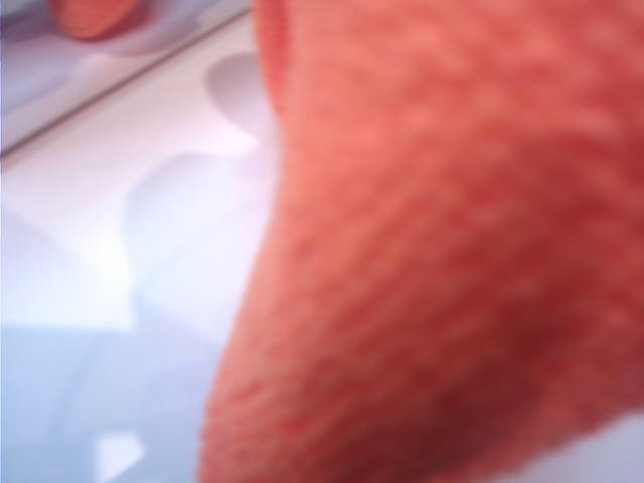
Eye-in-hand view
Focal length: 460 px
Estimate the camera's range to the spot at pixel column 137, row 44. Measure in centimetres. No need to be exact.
Roughly 18 cm from the viewpoint.
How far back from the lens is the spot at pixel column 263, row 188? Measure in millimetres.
The depth is 184 mm.
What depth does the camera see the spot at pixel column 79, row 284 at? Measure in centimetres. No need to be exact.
Approximately 14 cm.
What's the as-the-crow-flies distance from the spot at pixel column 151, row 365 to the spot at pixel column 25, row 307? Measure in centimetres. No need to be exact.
Looks like 4 cm.
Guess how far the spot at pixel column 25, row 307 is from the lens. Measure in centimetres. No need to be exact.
Close to 14 cm.
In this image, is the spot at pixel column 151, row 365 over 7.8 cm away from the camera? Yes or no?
yes
